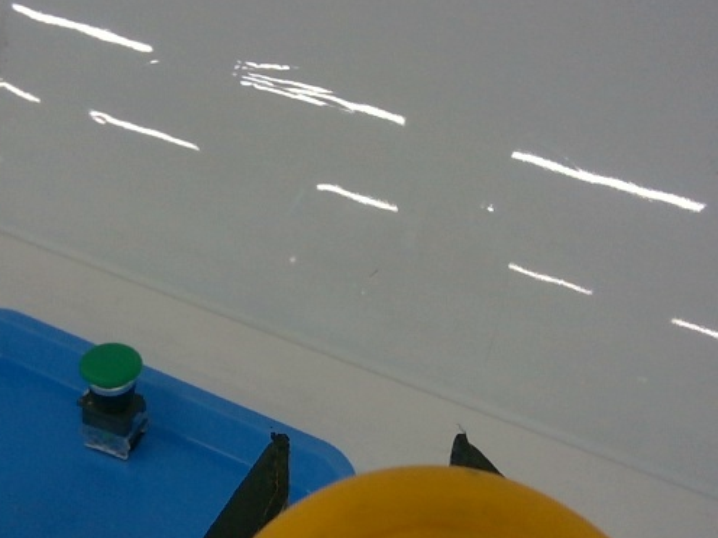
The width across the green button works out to 4 cm.
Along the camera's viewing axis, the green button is 36 cm out.
